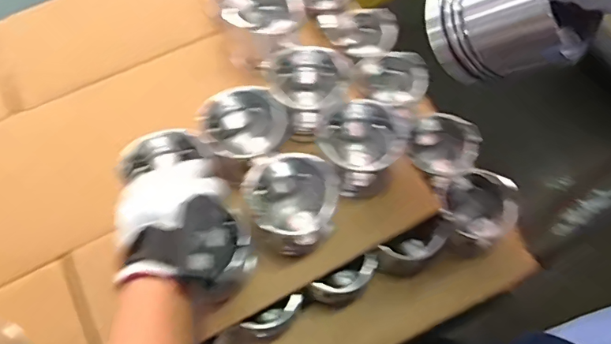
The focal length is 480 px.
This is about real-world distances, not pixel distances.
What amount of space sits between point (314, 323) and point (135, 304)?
0.334 meters

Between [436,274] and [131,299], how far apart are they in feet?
1.383

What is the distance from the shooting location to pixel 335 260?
0.541 metres

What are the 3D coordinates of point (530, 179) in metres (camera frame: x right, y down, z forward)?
(0.748, 0.025, 1.595)

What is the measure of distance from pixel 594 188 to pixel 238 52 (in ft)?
4.497

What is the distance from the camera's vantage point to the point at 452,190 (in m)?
0.615

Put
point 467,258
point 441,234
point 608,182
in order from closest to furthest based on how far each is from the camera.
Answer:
point 441,234
point 467,258
point 608,182

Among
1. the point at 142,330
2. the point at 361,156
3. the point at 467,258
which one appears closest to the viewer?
the point at 142,330

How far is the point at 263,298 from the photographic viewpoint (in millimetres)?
516

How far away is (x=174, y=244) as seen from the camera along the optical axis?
391 mm

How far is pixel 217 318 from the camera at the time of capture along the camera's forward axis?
49.3 cm

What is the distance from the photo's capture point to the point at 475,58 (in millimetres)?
333

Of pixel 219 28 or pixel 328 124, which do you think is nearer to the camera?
pixel 328 124

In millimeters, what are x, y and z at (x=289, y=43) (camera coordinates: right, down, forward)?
(-21, -165, 617)

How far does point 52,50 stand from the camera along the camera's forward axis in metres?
0.666

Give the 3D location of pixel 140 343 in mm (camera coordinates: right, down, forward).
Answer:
(-119, 124, 345)

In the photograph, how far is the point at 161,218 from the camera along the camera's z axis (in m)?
0.408

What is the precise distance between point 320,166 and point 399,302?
0.260 metres

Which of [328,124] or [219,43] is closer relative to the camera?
[328,124]

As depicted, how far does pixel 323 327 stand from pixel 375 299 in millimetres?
81

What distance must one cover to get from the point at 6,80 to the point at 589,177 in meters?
1.590

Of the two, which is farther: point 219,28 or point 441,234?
point 219,28

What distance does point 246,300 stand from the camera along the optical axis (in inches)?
20.01
